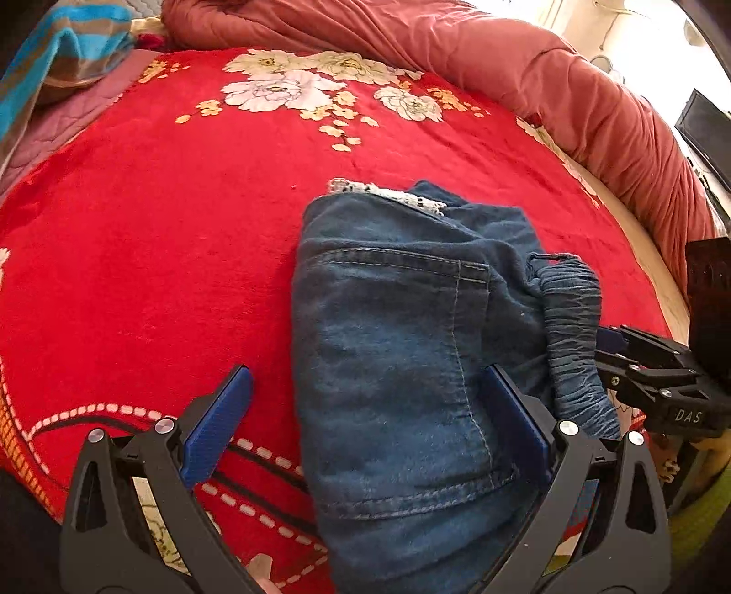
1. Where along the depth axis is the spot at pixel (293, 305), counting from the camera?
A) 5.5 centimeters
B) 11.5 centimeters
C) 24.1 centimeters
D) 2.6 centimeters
B
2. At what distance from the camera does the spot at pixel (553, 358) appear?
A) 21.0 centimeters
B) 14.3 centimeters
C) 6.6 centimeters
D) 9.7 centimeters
D
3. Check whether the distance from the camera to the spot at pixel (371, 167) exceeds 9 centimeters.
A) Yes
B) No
A
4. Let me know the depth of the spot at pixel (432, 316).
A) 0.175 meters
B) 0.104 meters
B
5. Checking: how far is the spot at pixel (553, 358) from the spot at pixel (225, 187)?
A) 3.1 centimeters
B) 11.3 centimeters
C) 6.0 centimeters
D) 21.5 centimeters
D
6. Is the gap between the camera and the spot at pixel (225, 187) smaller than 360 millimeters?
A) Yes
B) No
A
